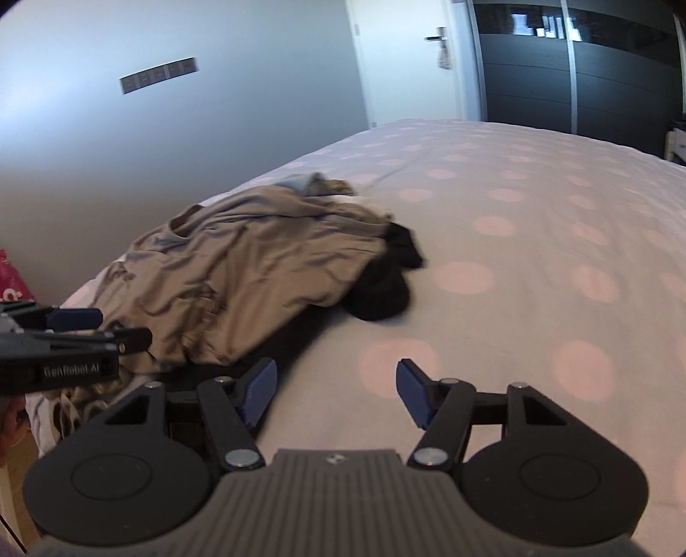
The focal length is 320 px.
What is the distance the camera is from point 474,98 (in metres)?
1.891

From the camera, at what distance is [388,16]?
1802mm

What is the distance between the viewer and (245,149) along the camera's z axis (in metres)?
1.700

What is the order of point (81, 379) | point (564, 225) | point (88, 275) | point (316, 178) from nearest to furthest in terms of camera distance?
point (81, 379) → point (316, 178) → point (564, 225) → point (88, 275)

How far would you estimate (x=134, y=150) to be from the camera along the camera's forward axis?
1201 millimetres

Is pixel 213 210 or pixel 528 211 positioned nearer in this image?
pixel 213 210

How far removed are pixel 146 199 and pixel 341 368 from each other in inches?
59.03

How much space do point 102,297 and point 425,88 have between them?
2522mm

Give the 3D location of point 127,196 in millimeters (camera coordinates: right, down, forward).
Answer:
(-1008, -437, 1251)

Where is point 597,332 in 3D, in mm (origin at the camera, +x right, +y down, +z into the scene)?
(276, 47, 259)

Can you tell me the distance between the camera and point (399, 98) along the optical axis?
2247 mm

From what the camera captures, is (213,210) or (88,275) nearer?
(213,210)

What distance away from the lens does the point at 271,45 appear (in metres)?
1.567

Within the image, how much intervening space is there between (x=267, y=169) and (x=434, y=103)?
1378mm

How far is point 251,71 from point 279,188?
5.635ft

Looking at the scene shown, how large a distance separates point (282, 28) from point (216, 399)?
2309mm

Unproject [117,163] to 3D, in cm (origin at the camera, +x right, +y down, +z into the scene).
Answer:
(-103.2, -58.4, 115.3)

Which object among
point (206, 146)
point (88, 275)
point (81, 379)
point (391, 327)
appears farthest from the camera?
point (206, 146)

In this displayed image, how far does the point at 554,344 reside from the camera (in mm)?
263

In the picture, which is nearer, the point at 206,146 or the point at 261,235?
the point at 261,235

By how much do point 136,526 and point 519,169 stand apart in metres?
0.860

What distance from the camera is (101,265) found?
4.048 ft

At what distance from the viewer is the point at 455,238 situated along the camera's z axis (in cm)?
44.7
